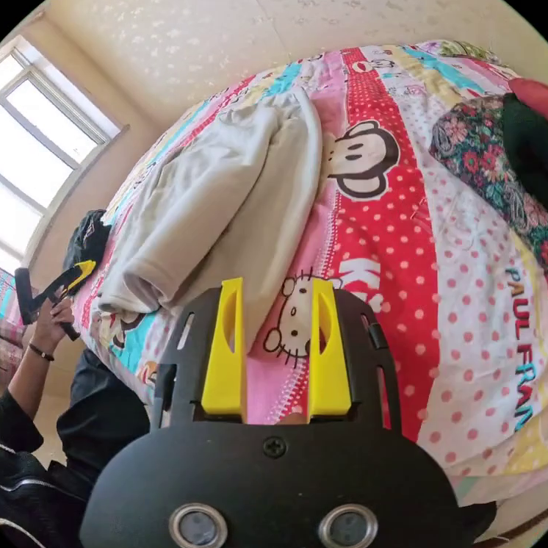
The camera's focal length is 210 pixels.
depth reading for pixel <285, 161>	28.5cm.
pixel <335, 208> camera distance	23.3cm.
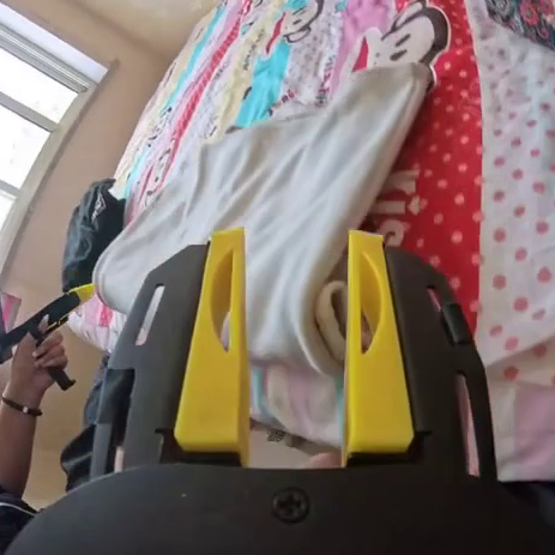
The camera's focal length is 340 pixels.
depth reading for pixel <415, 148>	26.5cm.
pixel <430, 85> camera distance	27.8cm.
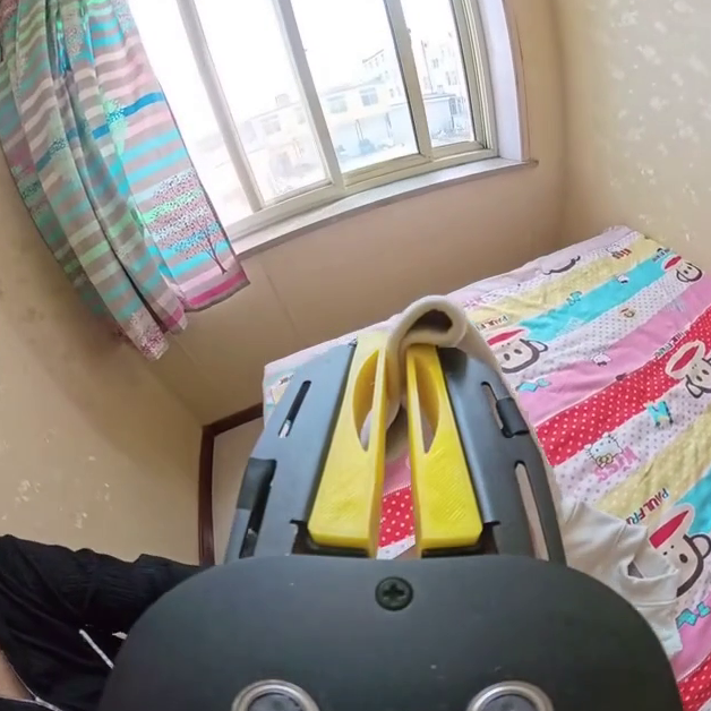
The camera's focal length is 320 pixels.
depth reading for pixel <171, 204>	93.8cm.
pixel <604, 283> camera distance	88.2cm.
